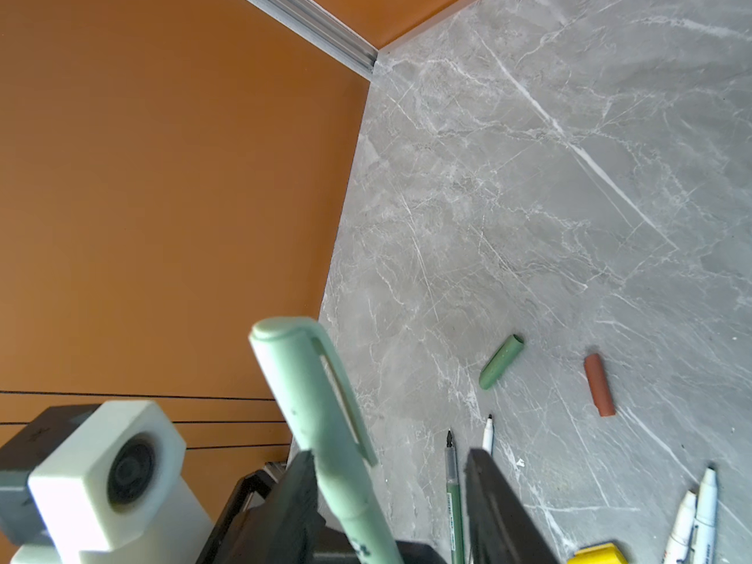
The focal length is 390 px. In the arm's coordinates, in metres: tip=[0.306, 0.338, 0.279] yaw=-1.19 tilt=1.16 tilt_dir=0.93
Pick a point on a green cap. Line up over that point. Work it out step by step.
Green cap: pixel (502, 361)
Spot straight below the gripper: (702, 447)
Gap right in the image: about -0.133 m
Gap up in the image: about 0.066 m
Image right, in the arm's axes = (cos(yaw), sin(yaw)) = (cos(-1.19), sin(-1.19)) = (0.372, -0.928)
Image up, in the arm's axes = (-sin(yaw), cos(yaw)) = (0.928, 0.372)
Move = gap right * image right + gap up * image up = -0.133 * (0.372, -0.928) + 0.066 * (0.928, 0.372) = (0.012, 0.148) m
Target = tip + move = (0.306, 0.338) + (0.012, 0.148) = (0.318, 0.486) m
Length of the move = sqrt(0.012^2 + 0.148^2) = 0.148 m
Lined up before moving (within 0.02 m)? 0.148 >= 0.02, so no
